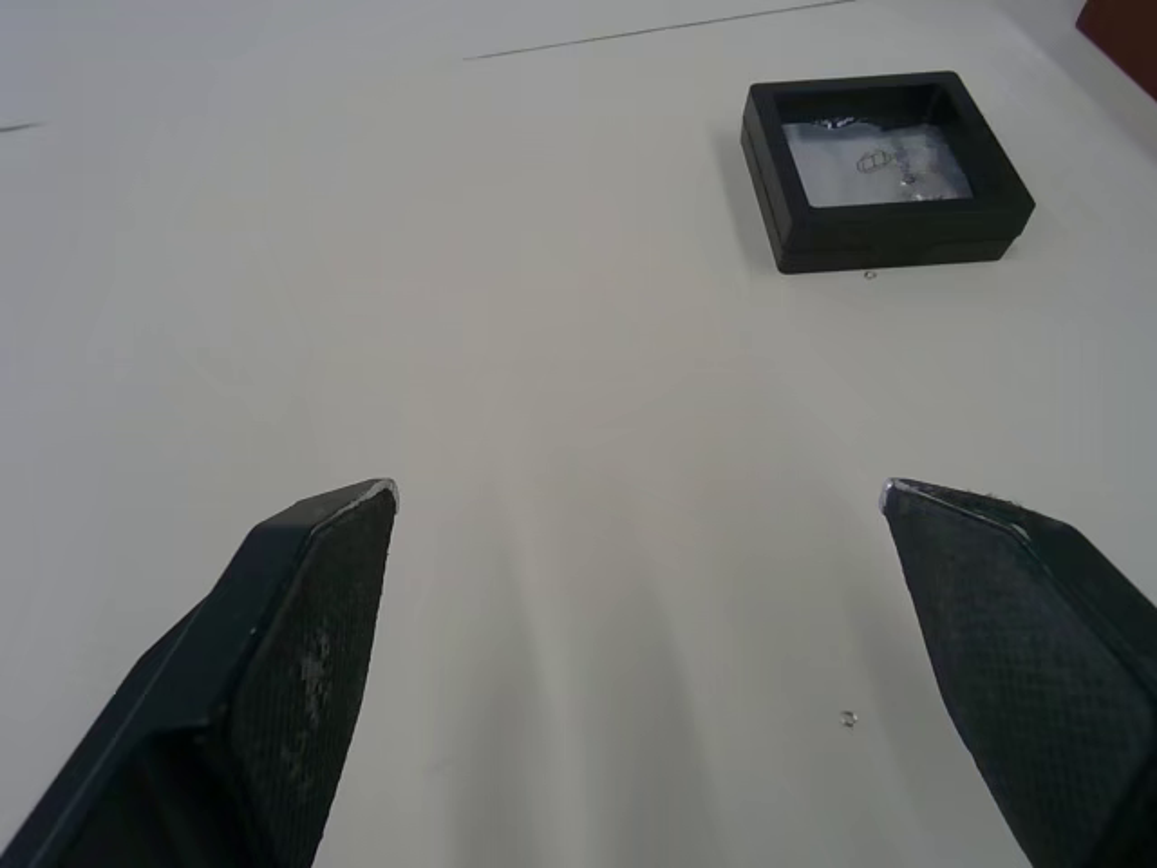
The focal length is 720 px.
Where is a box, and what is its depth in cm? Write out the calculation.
Position in the image: (877, 172)
Opposite edges: (753, 180), (1011, 163)
Size in pixels = sqrt((1011 - 753)^2 + (180 - 163)^2) = 259 px
Real size ≈ 7.4 cm
Distance = focal length * real size / size in pixels = 720 * 7.4 / 259 = 20.6 cm
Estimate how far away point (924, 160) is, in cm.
22.1
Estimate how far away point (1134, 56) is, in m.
0.25
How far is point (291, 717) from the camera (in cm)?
6.5
